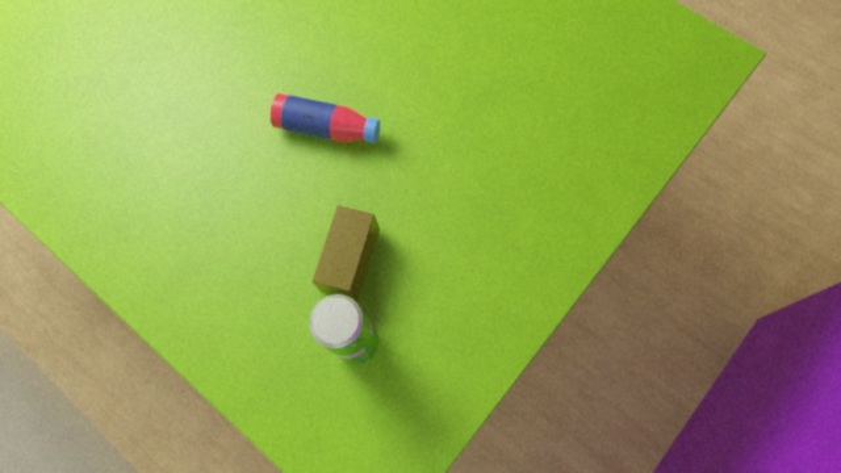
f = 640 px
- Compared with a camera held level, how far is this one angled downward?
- ~71°
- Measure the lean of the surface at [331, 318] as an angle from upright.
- ~90°
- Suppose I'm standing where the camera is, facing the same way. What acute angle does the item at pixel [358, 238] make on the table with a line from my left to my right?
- ~75°
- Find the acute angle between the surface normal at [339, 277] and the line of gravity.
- ~0°
